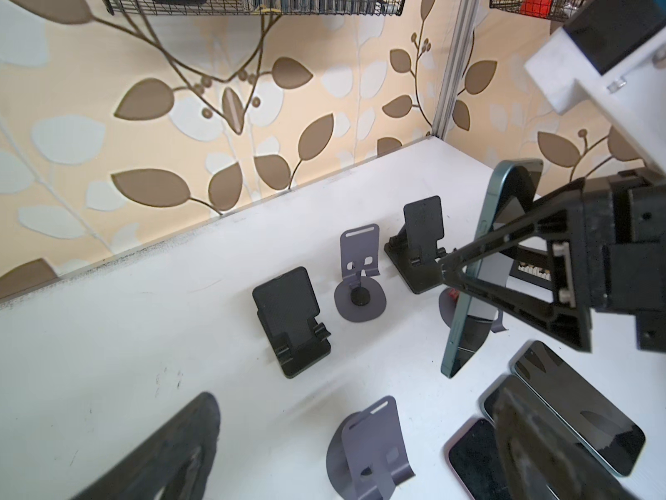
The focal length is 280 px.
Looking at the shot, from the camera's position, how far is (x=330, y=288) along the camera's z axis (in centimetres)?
46.8

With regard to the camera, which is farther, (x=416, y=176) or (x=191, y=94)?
(x=416, y=176)

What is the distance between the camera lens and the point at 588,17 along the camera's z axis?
0.377ft

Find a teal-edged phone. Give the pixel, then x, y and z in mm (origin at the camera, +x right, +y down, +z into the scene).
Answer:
(462, 321), at (86, 44, 176)

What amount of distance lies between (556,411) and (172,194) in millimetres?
683

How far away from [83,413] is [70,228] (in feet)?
0.930

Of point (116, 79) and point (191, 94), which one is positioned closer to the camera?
point (116, 79)

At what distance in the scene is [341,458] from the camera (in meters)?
0.316

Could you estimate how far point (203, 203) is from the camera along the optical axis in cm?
59.4

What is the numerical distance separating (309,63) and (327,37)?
0.057 m

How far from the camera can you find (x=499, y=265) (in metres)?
0.178

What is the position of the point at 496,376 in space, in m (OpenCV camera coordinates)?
(0.226, 0.163, 0.363)

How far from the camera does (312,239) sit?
546 millimetres

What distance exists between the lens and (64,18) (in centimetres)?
36.6

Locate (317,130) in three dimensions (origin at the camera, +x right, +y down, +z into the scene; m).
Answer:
(-0.032, -0.253, 0.637)

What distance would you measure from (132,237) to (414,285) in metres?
0.523

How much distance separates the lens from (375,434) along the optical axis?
25.4 centimetres

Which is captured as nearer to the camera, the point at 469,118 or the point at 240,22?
the point at 240,22
